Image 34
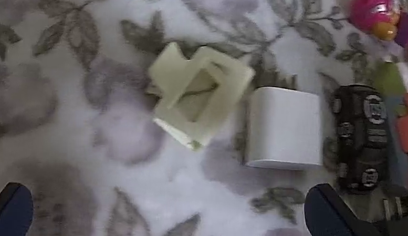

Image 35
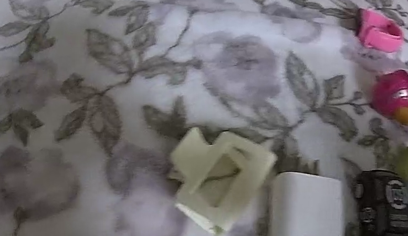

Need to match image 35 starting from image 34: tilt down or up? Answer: Up.
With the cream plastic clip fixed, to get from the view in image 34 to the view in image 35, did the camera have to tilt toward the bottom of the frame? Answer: No.
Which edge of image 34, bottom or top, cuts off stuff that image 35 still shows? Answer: Top.
